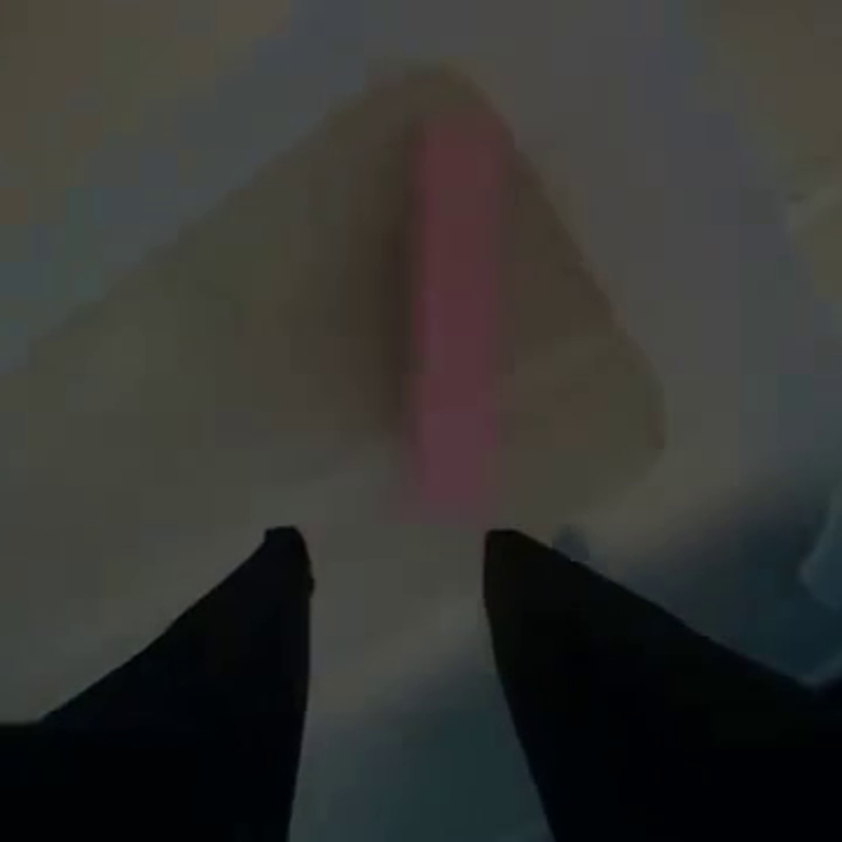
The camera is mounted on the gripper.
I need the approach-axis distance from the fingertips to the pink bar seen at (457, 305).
8.0 centimetres along the approach axis.
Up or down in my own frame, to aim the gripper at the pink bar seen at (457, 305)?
It's up in the gripper's frame.
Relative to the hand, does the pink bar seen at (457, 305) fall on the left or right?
Should be right.
